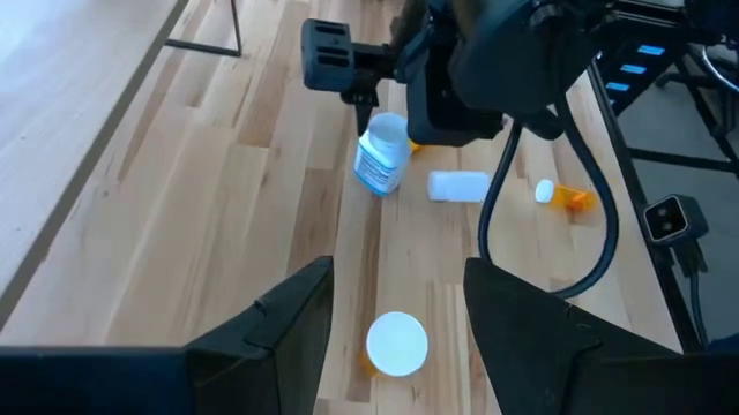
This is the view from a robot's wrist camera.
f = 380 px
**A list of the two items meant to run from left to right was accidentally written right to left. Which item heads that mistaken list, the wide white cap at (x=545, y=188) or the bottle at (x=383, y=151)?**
the wide white cap

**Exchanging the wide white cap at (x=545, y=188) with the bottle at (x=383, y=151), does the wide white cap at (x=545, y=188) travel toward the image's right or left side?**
left

